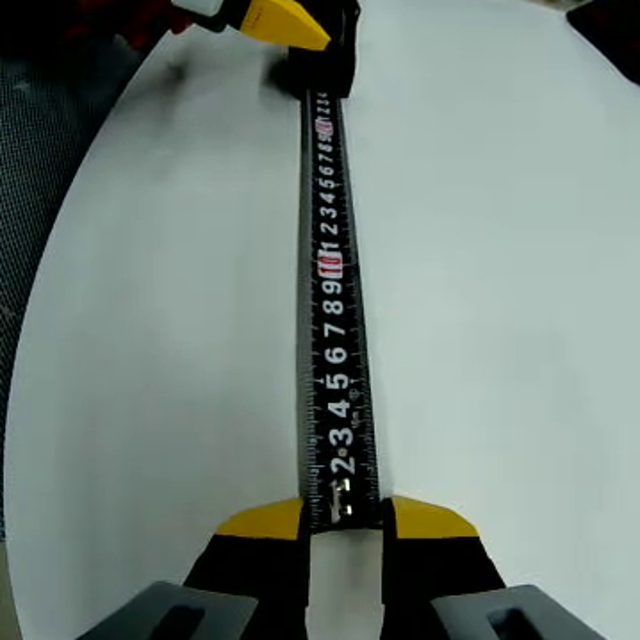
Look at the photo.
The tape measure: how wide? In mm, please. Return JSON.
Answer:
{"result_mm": 23}
